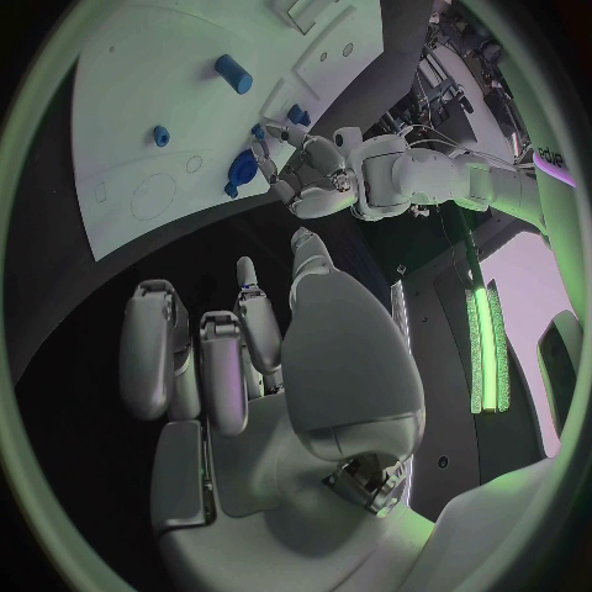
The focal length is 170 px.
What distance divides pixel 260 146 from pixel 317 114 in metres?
0.15

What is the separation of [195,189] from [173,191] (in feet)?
0.13

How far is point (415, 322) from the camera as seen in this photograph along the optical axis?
228.4cm

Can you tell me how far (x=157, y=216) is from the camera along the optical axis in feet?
0.60

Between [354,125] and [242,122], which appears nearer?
[242,122]

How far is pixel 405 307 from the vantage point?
258.1 cm

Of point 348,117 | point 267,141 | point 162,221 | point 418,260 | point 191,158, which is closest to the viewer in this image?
point 191,158

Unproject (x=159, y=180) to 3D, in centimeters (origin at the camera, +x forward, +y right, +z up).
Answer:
(14.6, -16.0, 11.2)

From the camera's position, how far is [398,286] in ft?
9.52

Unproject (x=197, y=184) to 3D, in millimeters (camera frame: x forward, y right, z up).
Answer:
(208, -142, 135)

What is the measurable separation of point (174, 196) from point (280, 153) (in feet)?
0.74

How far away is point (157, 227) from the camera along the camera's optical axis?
0.20 metres

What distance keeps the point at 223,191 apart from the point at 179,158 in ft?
0.43

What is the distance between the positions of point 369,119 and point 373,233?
256.3 centimetres

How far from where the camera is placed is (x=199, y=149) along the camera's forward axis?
160mm

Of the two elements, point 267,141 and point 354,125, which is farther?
point 354,125

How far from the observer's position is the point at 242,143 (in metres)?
0.21

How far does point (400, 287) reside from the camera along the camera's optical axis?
112.77 inches

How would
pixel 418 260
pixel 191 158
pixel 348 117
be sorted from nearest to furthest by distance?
1. pixel 191 158
2. pixel 348 117
3. pixel 418 260

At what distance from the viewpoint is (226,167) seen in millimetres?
226

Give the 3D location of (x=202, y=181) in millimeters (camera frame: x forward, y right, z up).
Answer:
(211, -136, 139)

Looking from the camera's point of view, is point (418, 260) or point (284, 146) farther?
point (418, 260)

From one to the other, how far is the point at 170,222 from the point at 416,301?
3231 millimetres
